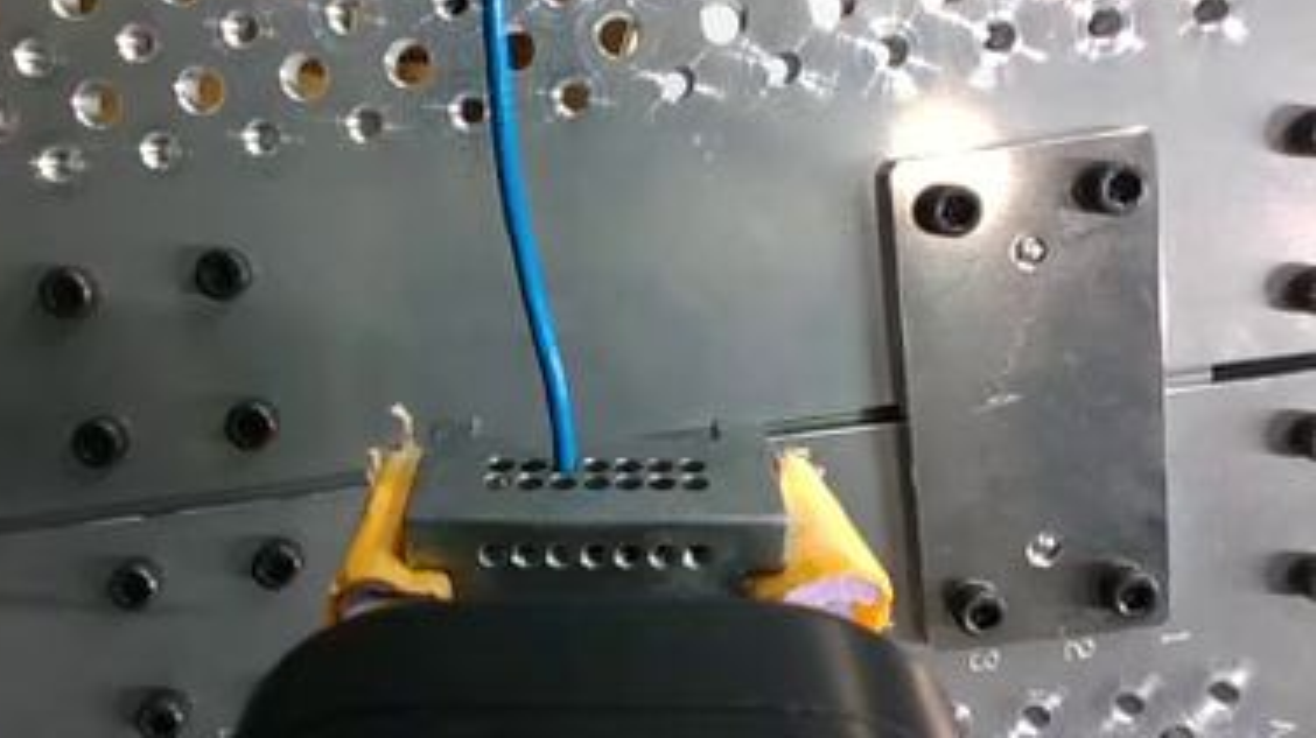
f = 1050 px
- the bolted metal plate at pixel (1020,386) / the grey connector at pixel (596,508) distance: 129 millimeters
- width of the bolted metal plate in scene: 51 millimeters
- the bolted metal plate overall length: 100 millimeters
